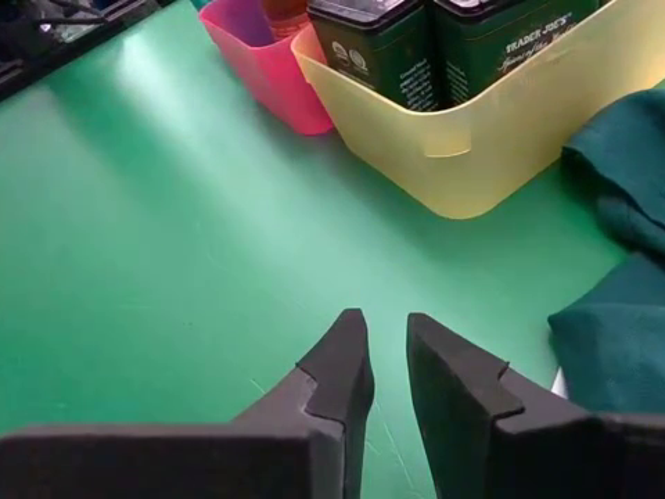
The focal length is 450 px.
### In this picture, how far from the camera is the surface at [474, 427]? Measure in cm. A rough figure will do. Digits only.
6

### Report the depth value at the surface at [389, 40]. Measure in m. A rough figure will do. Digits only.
0.19

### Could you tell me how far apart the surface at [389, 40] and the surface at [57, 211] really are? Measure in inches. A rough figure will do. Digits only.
12

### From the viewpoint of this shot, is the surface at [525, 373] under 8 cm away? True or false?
false

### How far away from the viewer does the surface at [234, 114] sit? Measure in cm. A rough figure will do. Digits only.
36

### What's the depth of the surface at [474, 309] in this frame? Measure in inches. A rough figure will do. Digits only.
7

